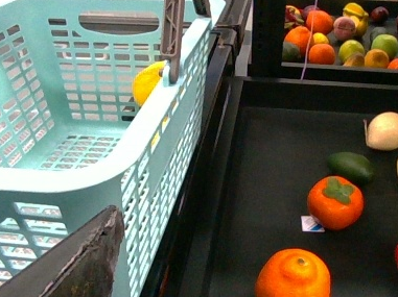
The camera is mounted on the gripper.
**Question:** For the next grasp on the light teal plastic basket at (42, 184), shift left or shift right?
**Answer:** left

**Question:** How far in front of the end effector tip, along its axis, is the light teal plastic basket at (42, 184)? In meters, please.
**Answer:** roughly 0.083 metres

